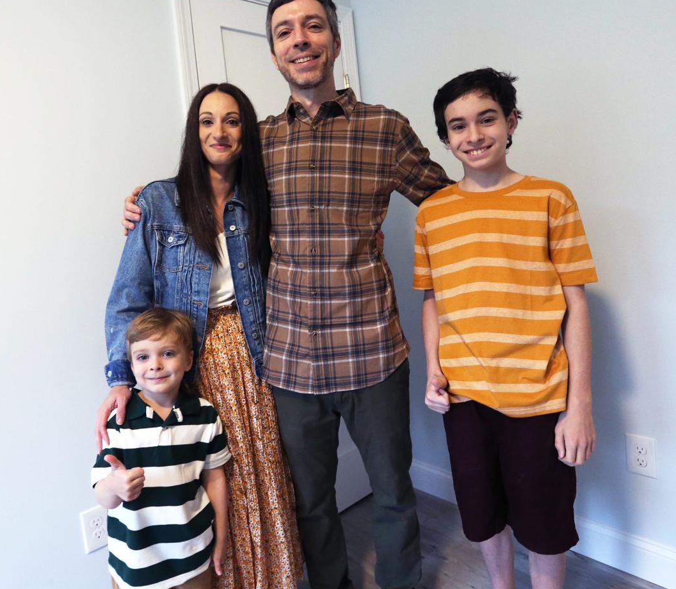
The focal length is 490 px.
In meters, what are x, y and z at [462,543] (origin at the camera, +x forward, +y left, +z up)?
(1.82, -0.45, -0.90)

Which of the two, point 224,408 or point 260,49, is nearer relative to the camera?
point 224,408

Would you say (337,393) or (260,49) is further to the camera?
(260,49)

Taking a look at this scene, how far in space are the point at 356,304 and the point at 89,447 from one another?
902 millimetres

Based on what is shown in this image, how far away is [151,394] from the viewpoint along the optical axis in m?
1.17

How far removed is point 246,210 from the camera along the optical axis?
1.30 m

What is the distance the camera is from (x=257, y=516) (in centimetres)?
128

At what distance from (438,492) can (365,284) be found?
128 centimetres

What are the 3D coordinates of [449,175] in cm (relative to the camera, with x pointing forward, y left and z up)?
(190, -43, 46)

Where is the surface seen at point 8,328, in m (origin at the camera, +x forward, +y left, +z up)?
(1.31, 0.88, -0.09)

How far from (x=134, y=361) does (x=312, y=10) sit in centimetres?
97

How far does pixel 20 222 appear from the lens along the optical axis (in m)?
1.32

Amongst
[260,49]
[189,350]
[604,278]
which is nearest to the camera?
[189,350]

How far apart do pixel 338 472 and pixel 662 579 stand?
114cm

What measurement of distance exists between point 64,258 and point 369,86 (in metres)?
1.43

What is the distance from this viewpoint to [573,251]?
1114 millimetres

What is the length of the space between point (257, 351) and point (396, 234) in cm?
100

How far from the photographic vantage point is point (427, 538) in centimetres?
187

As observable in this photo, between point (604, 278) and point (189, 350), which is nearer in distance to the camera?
point (189, 350)

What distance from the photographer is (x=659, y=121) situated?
138 centimetres

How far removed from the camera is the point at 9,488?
4.35ft

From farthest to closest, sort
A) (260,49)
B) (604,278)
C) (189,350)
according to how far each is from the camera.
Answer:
(260,49) → (604,278) → (189,350)

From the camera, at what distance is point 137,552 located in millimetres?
1107
